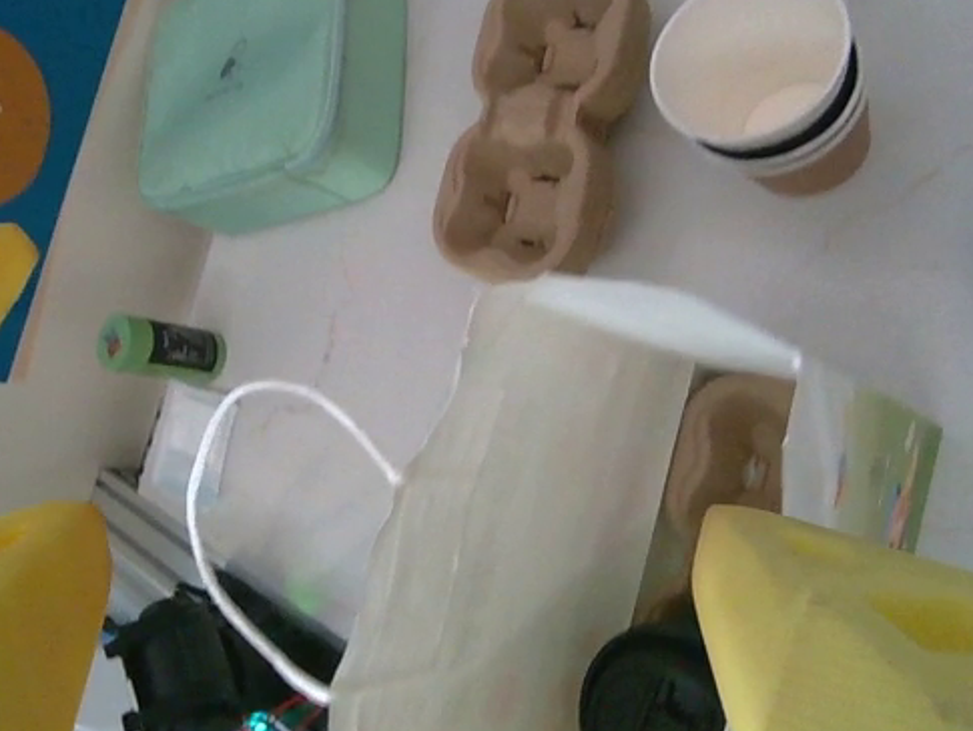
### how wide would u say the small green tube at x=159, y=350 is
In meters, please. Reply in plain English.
Side to side, the width of the small green tube at x=159, y=350 is about 0.047m.

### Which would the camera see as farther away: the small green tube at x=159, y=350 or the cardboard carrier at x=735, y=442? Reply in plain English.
Ranking the small green tube at x=159, y=350 and the cardboard carrier at x=735, y=442 by depth, the farther comes out as the small green tube.

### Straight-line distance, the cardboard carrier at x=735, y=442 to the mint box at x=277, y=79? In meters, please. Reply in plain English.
Going straight from the cardboard carrier at x=735, y=442 to the mint box at x=277, y=79 covers 0.433m.

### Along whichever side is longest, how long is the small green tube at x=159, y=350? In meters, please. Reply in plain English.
The physical length of the small green tube at x=159, y=350 comes to roughly 0.116m.

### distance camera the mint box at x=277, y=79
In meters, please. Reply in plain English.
The range from the camera to the mint box at x=277, y=79 is 0.646m.

